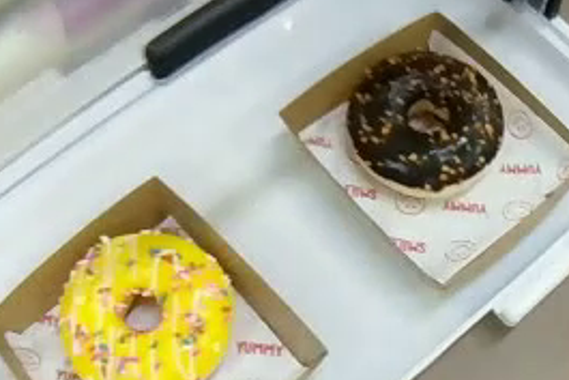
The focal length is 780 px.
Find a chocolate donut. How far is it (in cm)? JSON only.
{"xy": [428, 123], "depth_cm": 46.1}
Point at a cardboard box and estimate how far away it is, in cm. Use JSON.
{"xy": [151, 205], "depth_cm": 42.7}
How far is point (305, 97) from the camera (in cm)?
44.7
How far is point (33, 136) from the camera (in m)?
0.257
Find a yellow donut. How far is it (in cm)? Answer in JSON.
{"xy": [155, 366], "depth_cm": 38.1}
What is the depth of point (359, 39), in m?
0.497
